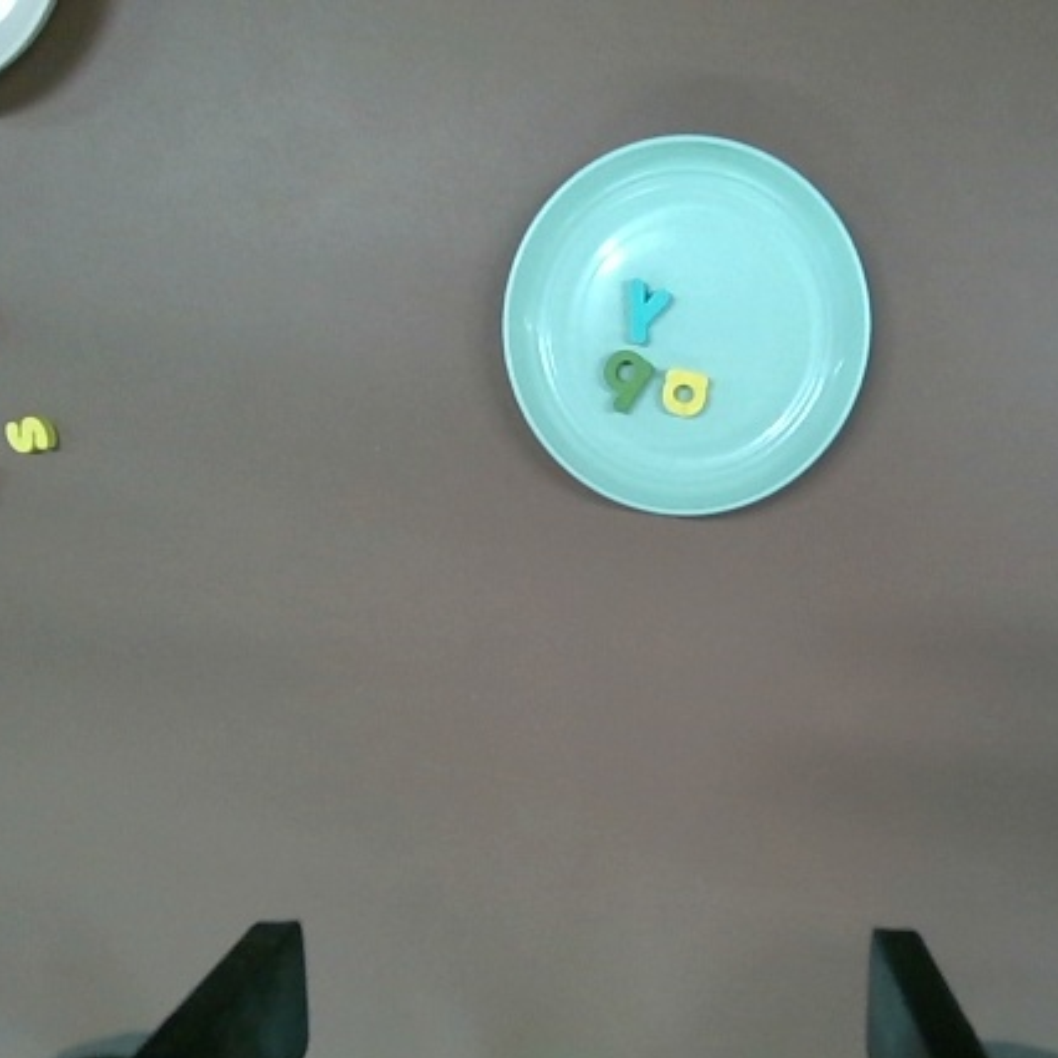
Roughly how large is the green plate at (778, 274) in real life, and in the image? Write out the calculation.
Real size ≈ 20.1 cm
Opposite edges: (686, 135), (686, 515)
Size in the image = 515 - 135 = 380 px
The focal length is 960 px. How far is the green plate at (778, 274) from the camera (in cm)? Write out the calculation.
Distance = focal length · real size / size in the image = 960 · 20.1 / 380 = 50.8 cm
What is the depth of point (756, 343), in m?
0.537
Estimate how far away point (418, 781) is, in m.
0.618
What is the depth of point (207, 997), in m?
0.125
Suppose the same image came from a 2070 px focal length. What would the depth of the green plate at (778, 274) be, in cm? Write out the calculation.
Distance = focal length · real size / size in the image = 2070 · 20.1 / 380 = 109.5 cm
